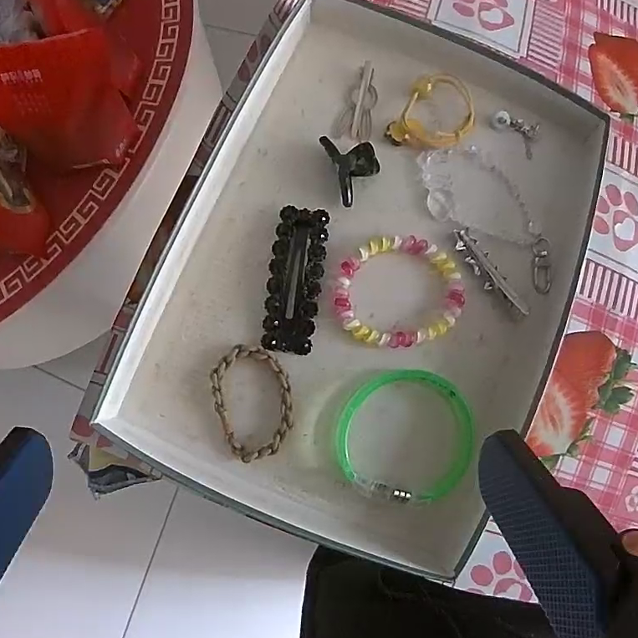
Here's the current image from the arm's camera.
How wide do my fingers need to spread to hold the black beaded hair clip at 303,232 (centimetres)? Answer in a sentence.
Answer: It measures about 2.7 cm.
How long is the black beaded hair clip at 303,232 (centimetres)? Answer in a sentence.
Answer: It comes to about 7.7 cm.
